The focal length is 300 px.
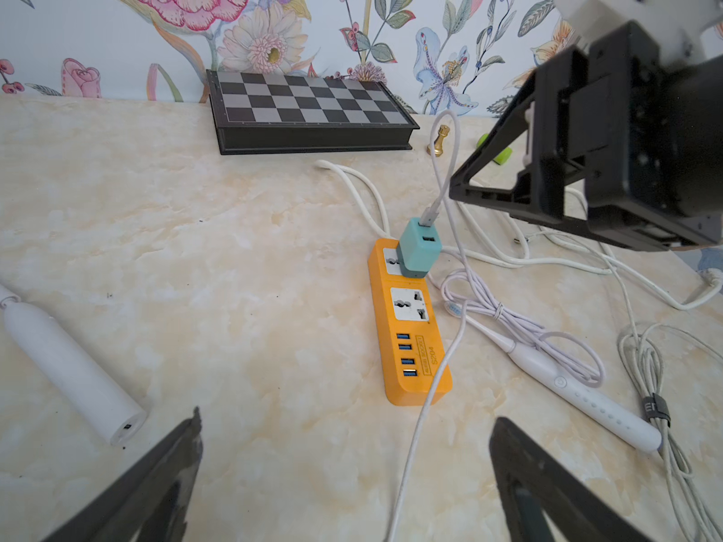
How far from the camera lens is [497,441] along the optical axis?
0.095 meters

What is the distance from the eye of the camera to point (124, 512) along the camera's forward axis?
0.206 ft

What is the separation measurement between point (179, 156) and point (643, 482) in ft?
1.923

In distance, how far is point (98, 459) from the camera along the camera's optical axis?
0.195 meters

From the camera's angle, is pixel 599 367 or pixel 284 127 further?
pixel 284 127

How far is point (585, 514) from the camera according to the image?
6.4cm

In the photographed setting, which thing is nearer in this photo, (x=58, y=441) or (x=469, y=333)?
(x=58, y=441)

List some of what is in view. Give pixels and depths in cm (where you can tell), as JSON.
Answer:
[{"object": "teal USB adapter", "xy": [418, 250], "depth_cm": 28.8}, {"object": "white electric toothbrush", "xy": [59, 357], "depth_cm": 20.3}, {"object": "thin white cable", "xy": [416, 432]}]

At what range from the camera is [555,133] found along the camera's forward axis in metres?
0.134

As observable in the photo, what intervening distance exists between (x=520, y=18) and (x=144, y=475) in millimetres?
822

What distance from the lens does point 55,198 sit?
11.82 inches

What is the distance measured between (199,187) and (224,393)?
0.239 metres

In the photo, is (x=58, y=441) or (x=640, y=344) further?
(x=640, y=344)

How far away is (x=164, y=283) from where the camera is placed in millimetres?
277

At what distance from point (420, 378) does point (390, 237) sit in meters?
0.178

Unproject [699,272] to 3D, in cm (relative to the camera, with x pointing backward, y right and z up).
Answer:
(-51.5, 54.1, -0.2)

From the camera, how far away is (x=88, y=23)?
14.80 inches

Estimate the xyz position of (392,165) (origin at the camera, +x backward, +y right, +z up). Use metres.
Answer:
(-0.491, 0.048, 0.160)
